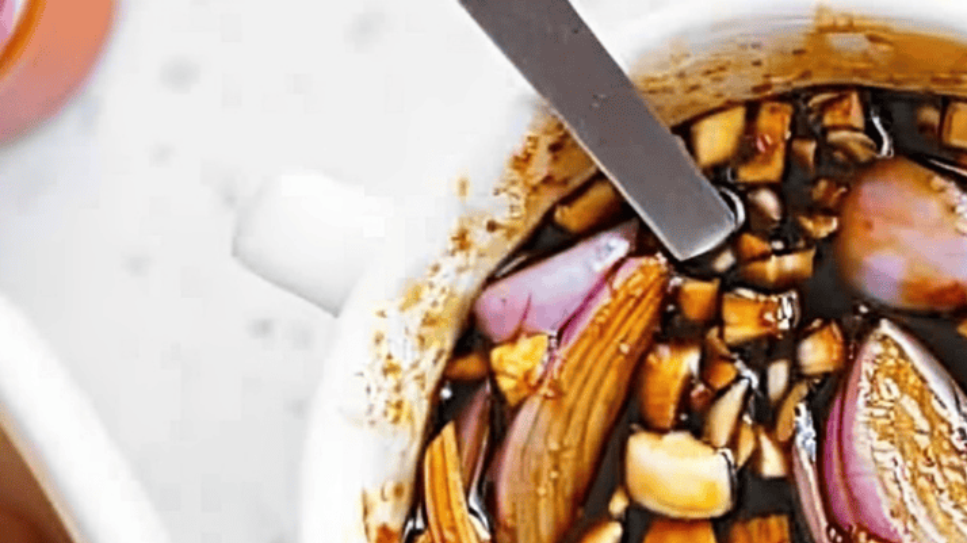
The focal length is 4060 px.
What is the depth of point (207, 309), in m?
0.522
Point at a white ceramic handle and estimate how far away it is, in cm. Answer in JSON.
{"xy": [310, 236], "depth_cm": 44.9}
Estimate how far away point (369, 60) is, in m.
0.518
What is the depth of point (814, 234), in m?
0.477
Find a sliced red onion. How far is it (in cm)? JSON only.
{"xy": [944, 515], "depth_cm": 47.2}
